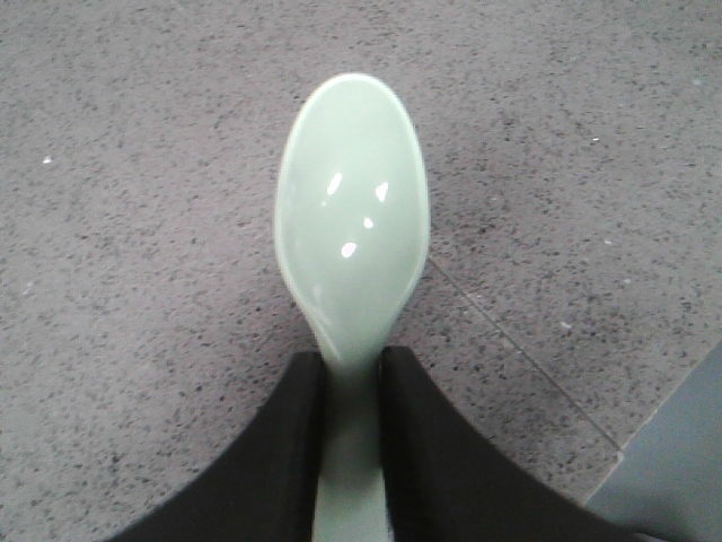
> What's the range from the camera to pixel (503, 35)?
31.7 centimeters
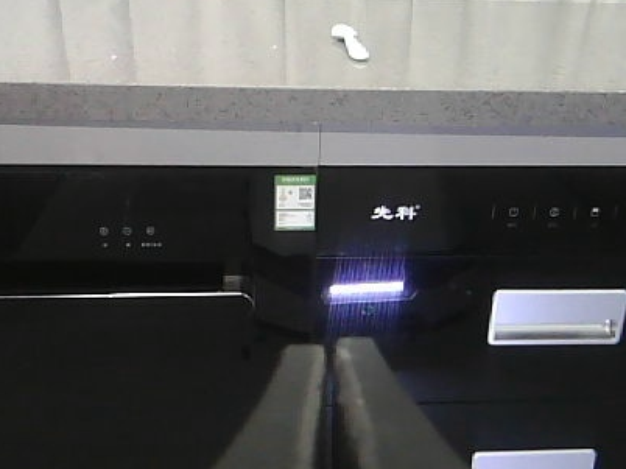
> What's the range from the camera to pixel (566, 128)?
81.0 centimeters
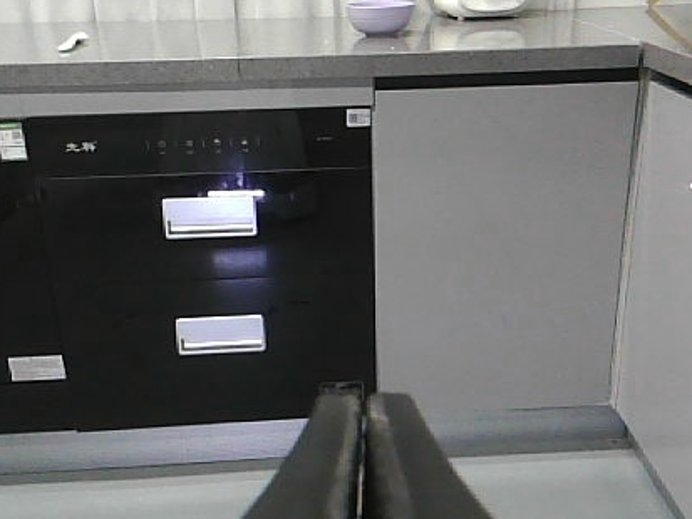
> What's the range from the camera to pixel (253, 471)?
167.7 centimeters
